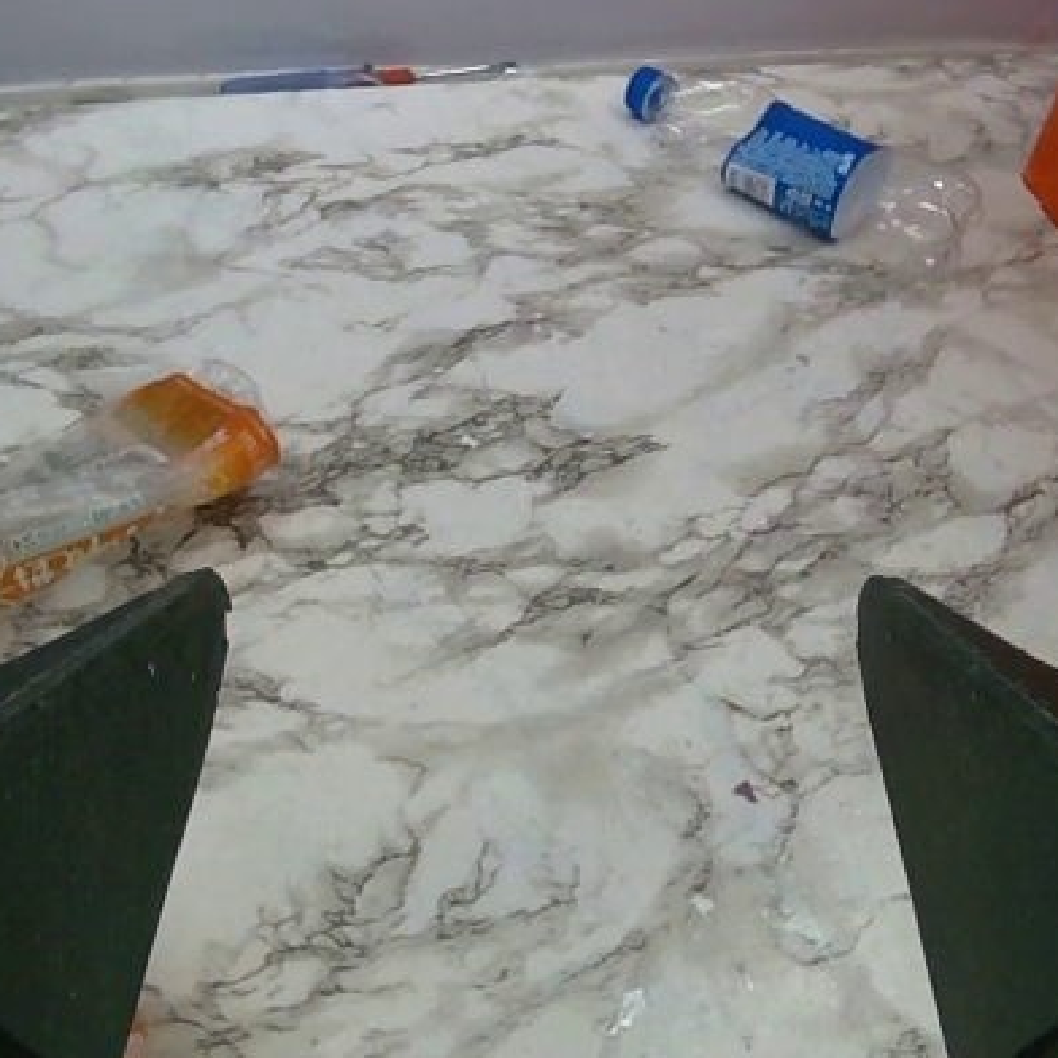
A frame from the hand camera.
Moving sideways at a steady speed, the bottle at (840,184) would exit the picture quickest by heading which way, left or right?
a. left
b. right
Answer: b.
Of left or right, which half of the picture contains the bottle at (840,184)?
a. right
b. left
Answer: a.
